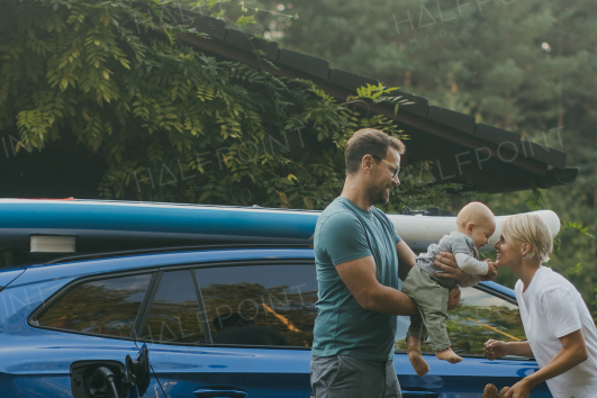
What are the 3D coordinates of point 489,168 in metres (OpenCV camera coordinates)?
(1.62, -0.26, 10.13)

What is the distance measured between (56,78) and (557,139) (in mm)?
31489

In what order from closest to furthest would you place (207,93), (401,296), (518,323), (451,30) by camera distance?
(401,296) < (518,323) < (207,93) < (451,30)

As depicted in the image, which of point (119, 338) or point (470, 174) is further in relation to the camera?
point (470, 174)

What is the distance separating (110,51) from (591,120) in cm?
3510

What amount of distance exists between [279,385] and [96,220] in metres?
1.15

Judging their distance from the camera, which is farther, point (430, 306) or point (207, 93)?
point (207, 93)

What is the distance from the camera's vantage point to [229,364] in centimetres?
547

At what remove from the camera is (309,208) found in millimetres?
8682

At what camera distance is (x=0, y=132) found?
383 inches

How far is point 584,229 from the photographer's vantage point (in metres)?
11.3

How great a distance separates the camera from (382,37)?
130ft

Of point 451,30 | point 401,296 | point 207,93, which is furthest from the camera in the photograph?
point 451,30

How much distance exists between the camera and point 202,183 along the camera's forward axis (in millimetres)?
8732

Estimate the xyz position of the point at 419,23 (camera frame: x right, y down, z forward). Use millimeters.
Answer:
(4053, -5845, 40122)

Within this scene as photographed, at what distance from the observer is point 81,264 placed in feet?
18.2

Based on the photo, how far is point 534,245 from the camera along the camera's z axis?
211 inches

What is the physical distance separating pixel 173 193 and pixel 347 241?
12.7 feet

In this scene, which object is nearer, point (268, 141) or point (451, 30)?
point (268, 141)

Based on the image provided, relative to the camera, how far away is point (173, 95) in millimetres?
8503

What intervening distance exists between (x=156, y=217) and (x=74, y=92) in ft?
9.92

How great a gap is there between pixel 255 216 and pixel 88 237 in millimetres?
802

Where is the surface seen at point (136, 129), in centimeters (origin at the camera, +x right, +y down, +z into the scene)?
(-115, -49, 872)
